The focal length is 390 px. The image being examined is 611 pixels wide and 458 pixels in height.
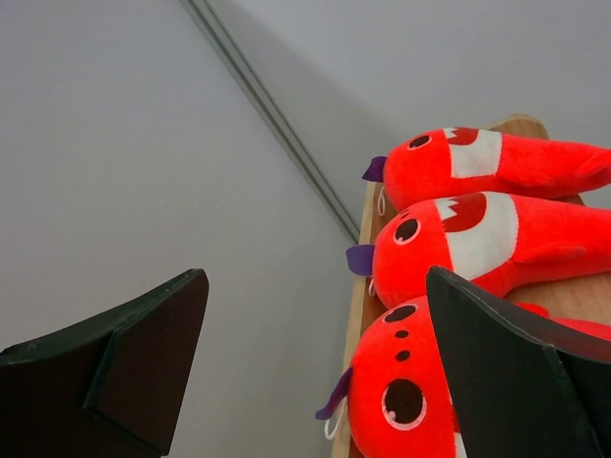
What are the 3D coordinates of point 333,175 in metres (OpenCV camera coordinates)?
(0.059, -0.114, 0.821)

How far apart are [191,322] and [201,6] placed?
66.1 cm

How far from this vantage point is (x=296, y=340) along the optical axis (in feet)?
1.952

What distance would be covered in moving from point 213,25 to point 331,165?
0.339 meters

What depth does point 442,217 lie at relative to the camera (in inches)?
11.21

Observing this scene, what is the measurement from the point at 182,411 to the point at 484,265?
1.062ft

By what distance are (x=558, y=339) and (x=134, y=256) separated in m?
0.405

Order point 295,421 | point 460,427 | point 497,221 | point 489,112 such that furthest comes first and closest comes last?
point 489,112
point 295,421
point 497,221
point 460,427

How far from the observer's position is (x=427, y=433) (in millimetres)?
184

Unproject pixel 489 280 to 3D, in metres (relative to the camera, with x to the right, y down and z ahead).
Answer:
(0.130, 0.036, 0.268)

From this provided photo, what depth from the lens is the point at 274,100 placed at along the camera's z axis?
73.6 cm

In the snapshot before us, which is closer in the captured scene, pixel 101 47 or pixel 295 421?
pixel 101 47

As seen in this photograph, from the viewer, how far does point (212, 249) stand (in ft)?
1.672

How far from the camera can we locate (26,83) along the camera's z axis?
0.370 m

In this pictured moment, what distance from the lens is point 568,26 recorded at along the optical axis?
58.0cm

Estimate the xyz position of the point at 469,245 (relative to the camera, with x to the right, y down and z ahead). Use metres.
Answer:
(0.116, 0.011, 0.269)

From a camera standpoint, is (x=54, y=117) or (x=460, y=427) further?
(x=54, y=117)

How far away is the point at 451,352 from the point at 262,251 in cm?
49.3

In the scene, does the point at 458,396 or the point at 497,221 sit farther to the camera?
the point at 497,221

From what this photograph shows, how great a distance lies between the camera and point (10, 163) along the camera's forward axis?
13.18 inches

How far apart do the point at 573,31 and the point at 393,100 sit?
0.291 m

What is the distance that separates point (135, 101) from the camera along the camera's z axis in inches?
18.89

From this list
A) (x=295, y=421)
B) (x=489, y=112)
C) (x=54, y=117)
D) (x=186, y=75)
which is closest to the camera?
(x=54, y=117)
